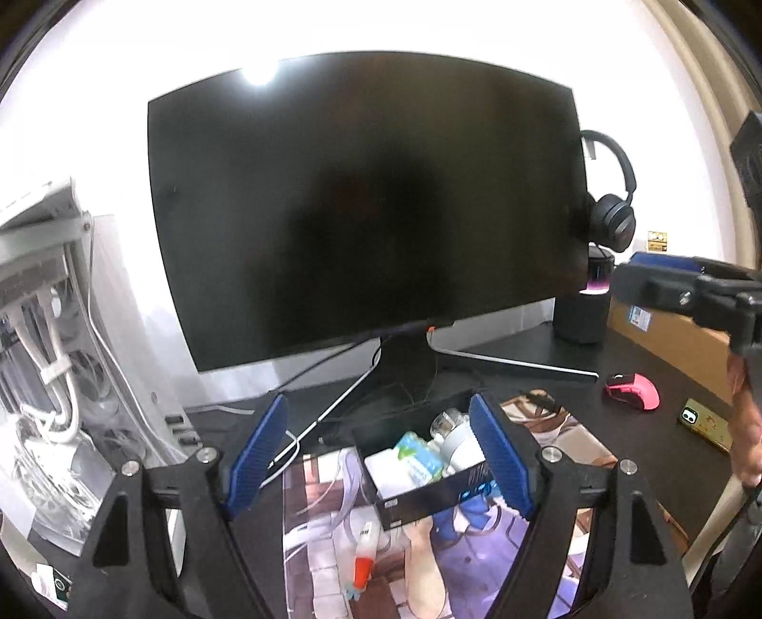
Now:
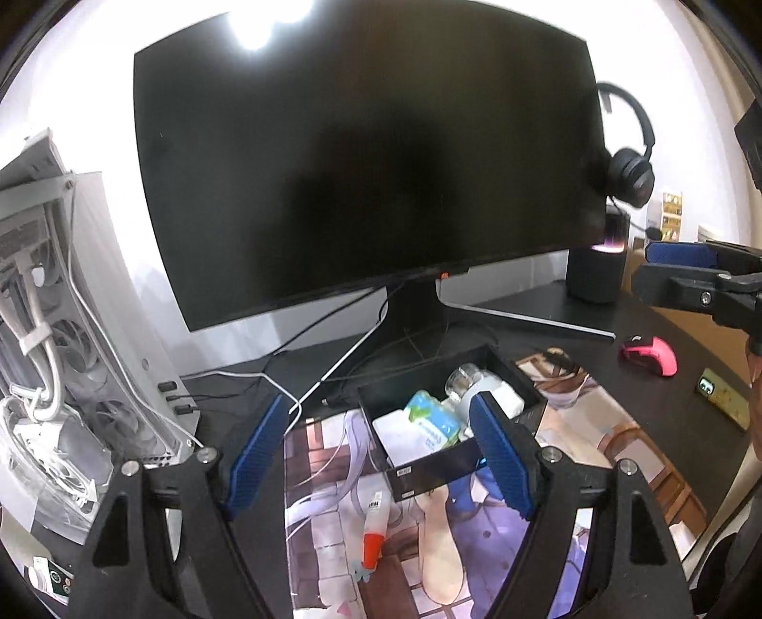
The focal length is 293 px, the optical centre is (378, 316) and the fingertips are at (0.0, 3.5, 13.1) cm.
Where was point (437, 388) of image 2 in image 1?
[424, 430]
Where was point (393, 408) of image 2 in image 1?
[383, 447]
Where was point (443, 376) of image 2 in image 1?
[430, 419]
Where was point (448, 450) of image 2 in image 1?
[433, 485]
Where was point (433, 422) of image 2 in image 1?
[419, 460]
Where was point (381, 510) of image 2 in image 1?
[371, 538]
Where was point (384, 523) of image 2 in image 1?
[373, 549]
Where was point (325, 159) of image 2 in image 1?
[324, 207]
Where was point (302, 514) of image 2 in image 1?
[299, 540]
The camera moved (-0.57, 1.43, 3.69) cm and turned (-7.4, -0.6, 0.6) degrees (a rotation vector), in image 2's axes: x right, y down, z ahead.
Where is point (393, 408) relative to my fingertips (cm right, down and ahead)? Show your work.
In image 1: (383, 447)
Lens distortion: small
Without the rotation = (383, 447) rotated by (7.4, 0.6, -0.6) degrees = (387, 404)
Parallax in x = 387 - 393 = -6 px, too small to triangulate
Depth ≈ 35.2 cm
Right of the camera ≈ 1.8 cm
Down from the camera ≈ 11.4 cm
Offset = (right, down, depth) - fingertips = (1.8, 11.4, 35.2) - (0.0, 3.5, 13.1) = (1.8, 7.9, 22.1) cm
Between the fingers? no
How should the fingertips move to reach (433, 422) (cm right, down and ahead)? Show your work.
In image 1: (419, 460)
Lens distortion: too large to triangulate
Depth ≈ 30.7 cm
Right of the camera ≈ 6.1 cm
Down from the camera ≈ 11.8 cm
Offset = (right, down, depth) - fingertips = (6.1, 11.8, 30.7) - (0.0, 3.5, 13.1) = (6.1, 8.3, 17.6) cm
Between the fingers? no
